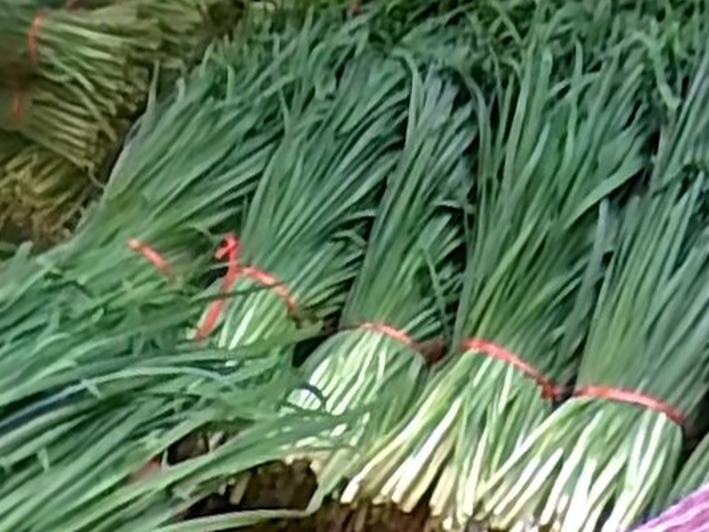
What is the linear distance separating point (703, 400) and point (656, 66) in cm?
29.3

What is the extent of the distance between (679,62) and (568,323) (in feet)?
0.856

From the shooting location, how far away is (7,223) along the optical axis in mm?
1543

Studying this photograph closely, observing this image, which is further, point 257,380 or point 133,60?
point 133,60

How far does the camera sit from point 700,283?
2.442ft

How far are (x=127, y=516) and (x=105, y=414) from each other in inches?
3.10

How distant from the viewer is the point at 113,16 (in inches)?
59.91

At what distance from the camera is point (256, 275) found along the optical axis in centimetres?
85.7

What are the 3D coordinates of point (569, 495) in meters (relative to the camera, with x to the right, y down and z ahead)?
(0.133, 0.142, 0.659)

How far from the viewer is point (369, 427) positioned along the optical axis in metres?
0.744

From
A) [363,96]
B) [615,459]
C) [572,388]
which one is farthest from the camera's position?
[363,96]

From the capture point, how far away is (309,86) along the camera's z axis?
3.406 feet

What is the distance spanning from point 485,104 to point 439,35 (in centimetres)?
13.7

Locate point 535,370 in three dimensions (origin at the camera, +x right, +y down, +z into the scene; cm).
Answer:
(12.9, 7.4, 75.6)

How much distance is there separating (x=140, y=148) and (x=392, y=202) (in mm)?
430

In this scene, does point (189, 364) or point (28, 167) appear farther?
point (28, 167)

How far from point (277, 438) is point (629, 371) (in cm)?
24.4

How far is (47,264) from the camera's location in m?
0.723

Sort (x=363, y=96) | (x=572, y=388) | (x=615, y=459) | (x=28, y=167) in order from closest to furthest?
1. (x=615, y=459)
2. (x=572, y=388)
3. (x=363, y=96)
4. (x=28, y=167)

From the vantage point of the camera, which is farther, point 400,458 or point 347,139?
point 347,139

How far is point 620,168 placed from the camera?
81.5cm

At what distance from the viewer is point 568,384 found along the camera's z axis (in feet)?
2.476

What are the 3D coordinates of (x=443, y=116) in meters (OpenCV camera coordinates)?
(0.077, -0.130, 0.920)
